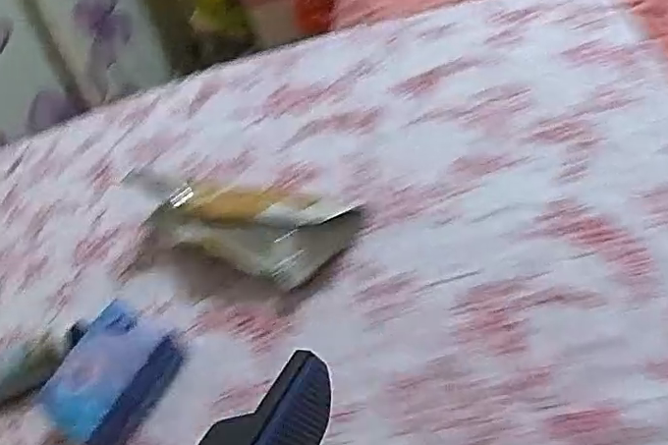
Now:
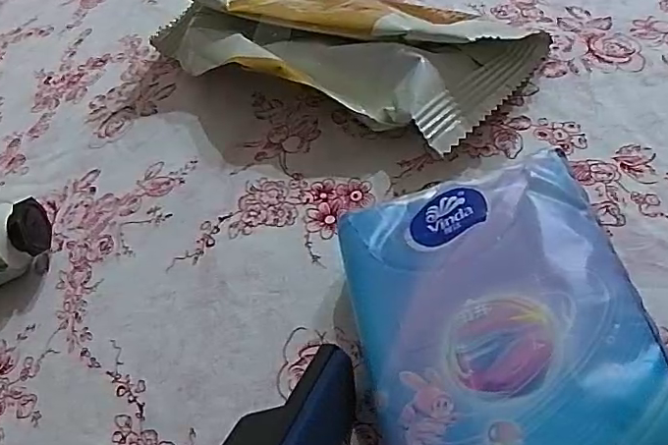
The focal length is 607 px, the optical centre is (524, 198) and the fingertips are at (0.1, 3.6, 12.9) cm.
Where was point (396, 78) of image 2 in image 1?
[268, 247]
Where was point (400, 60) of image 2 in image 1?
[270, 236]
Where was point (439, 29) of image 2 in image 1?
[294, 216]
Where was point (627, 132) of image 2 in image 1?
[404, 263]
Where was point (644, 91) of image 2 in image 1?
[424, 234]
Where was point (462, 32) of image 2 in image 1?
[307, 216]
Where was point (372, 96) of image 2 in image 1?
[256, 259]
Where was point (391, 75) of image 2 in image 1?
[265, 245]
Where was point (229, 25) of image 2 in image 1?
[182, 218]
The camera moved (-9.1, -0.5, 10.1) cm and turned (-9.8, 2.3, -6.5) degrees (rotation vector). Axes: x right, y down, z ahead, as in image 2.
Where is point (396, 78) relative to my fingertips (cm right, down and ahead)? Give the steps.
In image 1: (268, 247)
Lens distortion: too large to triangulate
Depth ≈ 15.3 cm
Right of the camera = (x - centre x) · depth / focal length = (396 - 524) · 15.3 / 607 = -3.2 cm
Down from the camera = (y - centre y) · depth / focal length = (78 - 198) · 15.3 / 607 = -3.0 cm
Offset = (right, down, depth) - fingertips = (-3.2, -3.0, 15.3) - (0.1, 3.6, 12.9) = (-3.3, -6.6, 2.4) cm
Would closing now pinch that exact spot? no
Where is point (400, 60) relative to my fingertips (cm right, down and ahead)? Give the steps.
In image 1: (270, 236)
Lens distortion: too large to triangulate
Depth ≈ 15.4 cm
Right of the camera ≈ -3.3 cm
Down from the camera ≈ -3.6 cm
Offset = (right, down, depth) - fingertips = (-3.3, -3.6, 15.4) - (0.1, 3.6, 12.9) = (-3.4, -7.2, 2.5) cm
Would closing now pinch that exact spot? no
